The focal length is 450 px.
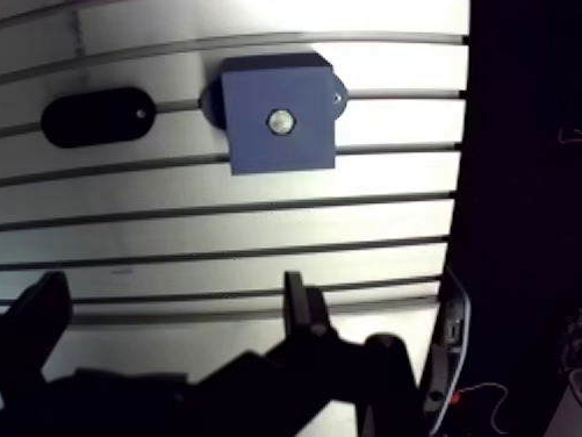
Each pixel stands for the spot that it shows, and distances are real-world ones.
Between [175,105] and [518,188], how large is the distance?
153.1 centimetres

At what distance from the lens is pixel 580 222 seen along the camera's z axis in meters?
1.651

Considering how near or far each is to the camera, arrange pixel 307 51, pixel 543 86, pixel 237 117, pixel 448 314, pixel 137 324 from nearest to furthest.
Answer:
pixel 237 117 < pixel 307 51 < pixel 137 324 < pixel 448 314 < pixel 543 86

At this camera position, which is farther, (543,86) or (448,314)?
(543,86)

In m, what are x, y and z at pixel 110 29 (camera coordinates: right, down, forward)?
(-0.142, -0.154, 0.314)

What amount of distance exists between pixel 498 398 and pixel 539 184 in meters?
1.307

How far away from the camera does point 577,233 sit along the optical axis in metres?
1.675

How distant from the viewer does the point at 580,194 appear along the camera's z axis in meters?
1.587

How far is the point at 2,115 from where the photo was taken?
0.334 meters

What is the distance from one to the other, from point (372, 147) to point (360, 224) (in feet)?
0.252

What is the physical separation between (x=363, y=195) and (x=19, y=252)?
35.7 centimetres

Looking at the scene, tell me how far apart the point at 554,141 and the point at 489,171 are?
31.2cm

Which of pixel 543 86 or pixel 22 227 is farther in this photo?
pixel 543 86

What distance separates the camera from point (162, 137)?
14.36 inches

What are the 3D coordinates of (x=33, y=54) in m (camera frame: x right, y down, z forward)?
(-0.216, -0.143, 0.313)

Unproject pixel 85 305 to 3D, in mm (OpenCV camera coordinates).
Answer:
(-224, 95, 445)

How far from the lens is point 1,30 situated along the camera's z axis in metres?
0.298

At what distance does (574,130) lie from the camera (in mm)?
1448

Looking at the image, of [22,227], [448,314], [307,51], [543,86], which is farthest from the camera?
[543,86]

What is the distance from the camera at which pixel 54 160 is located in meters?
0.363

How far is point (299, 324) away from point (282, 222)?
28.7 centimetres

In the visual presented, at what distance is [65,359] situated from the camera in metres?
0.468

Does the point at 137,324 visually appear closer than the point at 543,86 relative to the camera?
Yes
